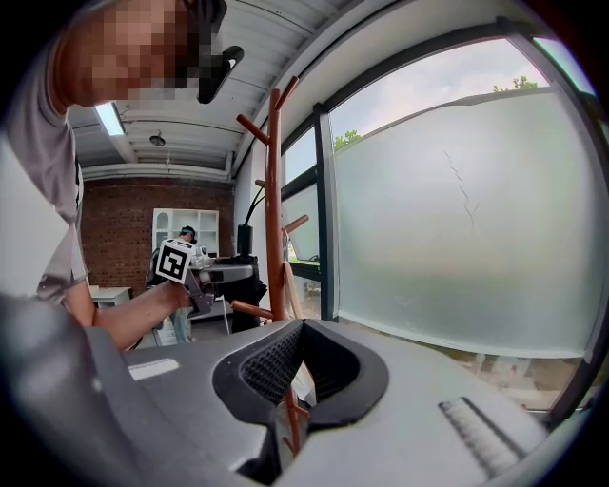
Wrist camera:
Operator: Compared with the stand near (x=275, y=189), is the spot at (x=195, y=162) closer to the camera?
Robot: no
Operator: Checking: how far is the spot at (x=396, y=293) from my camera right now? Tell me briefly.
Robot: 735 millimetres.
Operator: Does the spot at (x=337, y=185) lie farther from the camera than the spot at (x=206, y=197)?
Robot: no
